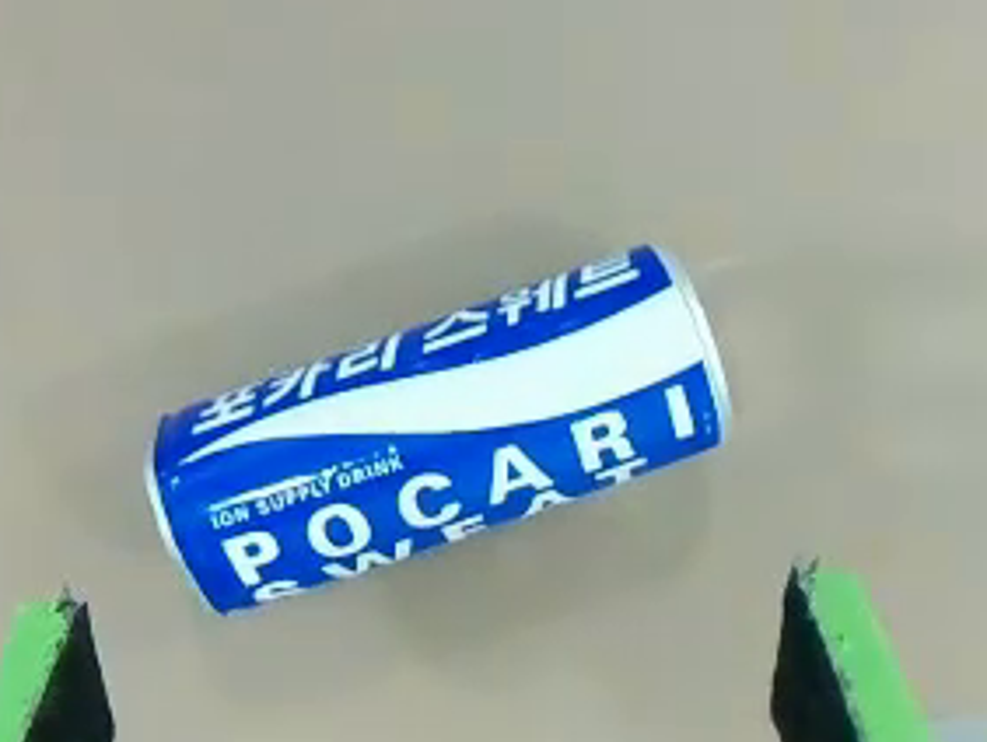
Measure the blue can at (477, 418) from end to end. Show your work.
Real size ≈ 12.4 cm
Edge pixels: (162, 531), (709, 336)
Size in pixels = √((709 − 162)² + (531 − 336)²) = 581 px
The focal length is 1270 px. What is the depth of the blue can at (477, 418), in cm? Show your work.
Distance from the camera = focal length × real size ÷ size in pixels = 1270 × 12.4 ÷ 581 = 27.1 cm
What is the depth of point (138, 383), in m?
0.33
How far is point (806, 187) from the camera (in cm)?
31.3
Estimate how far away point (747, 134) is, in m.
0.32
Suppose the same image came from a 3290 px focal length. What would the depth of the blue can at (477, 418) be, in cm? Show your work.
Distance from the camera = focal length × real size ÷ size in pixels = 3290 × 12.4 ÷ 581 = 70.2 cm
